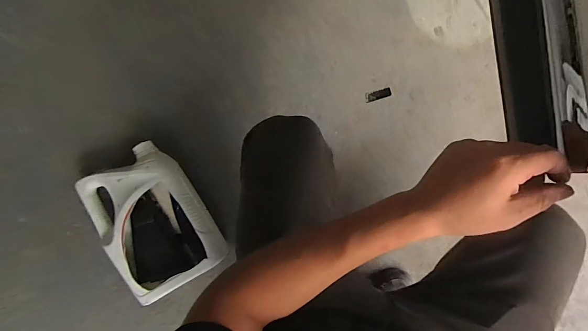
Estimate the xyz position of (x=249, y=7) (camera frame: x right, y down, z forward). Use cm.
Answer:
(-10.2, -35.8, 72.8)

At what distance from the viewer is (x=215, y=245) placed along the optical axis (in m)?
0.681

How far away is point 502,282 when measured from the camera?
0.455 m

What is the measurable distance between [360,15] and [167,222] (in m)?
0.638

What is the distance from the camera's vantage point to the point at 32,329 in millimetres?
759

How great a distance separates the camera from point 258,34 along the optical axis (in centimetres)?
72.9

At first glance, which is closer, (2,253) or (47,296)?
(2,253)

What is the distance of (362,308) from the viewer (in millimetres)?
480

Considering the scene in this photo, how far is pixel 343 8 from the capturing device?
2.382 ft

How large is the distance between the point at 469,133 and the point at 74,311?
1087 millimetres

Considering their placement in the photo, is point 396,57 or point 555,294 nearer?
point 555,294

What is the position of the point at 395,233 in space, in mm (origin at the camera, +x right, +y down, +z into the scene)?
(92, 61, 290)

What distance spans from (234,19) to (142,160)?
0.371m

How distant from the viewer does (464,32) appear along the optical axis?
741mm

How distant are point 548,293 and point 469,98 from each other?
0.473 meters

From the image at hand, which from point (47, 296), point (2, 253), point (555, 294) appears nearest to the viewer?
point (555, 294)

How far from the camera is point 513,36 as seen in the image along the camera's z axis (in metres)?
0.356

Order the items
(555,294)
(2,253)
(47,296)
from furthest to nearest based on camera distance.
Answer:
(47,296) → (2,253) → (555,294)

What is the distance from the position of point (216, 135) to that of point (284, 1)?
1.195 ft

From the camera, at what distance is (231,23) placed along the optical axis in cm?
72.2

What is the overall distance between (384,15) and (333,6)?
0.119 m

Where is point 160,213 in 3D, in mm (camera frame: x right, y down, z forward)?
(-296, 107, 709)

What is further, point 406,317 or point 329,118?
point 329,118
